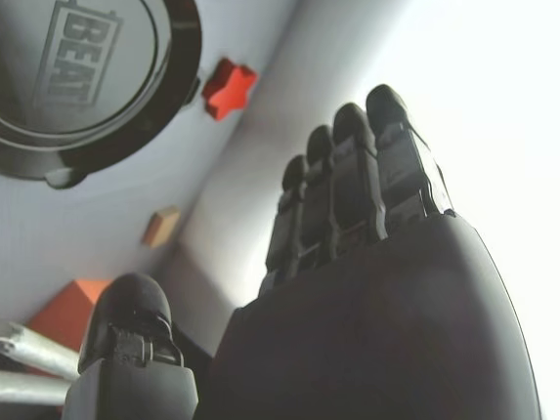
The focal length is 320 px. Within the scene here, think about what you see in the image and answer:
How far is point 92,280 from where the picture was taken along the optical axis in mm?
393

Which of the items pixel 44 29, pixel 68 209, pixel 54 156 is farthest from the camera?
pixel 68 209

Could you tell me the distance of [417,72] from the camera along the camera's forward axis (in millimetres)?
310

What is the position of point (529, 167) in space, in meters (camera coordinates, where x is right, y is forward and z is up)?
(0.246, 0.306, 0.042)

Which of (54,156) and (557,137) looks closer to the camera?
(54,156)

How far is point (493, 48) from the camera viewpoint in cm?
28.2

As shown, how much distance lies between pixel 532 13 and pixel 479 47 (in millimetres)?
46

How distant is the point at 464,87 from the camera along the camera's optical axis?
0.301 meters

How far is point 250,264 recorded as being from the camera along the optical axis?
469 mm

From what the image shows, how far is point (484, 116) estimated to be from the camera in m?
0.304

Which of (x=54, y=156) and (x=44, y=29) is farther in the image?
(x=54, y=156)

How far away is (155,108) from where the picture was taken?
0.256 meters

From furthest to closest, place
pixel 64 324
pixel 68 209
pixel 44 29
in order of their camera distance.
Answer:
pixel 64 324 → pixel 68 209 → pixel 44 29

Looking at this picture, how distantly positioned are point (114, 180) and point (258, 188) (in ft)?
0.552

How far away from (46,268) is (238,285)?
24.8 cm

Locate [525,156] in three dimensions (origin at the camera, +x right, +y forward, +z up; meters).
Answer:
(0.240, 0.304, 0.052)

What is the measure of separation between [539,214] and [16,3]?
1.425 ft

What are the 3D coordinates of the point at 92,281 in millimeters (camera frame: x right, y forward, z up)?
(-222, 391, -86)

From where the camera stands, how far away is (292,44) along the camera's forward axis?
33.3 cm

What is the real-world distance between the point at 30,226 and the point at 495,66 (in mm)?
418

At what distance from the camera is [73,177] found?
0.230m

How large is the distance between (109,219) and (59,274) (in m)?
0.078
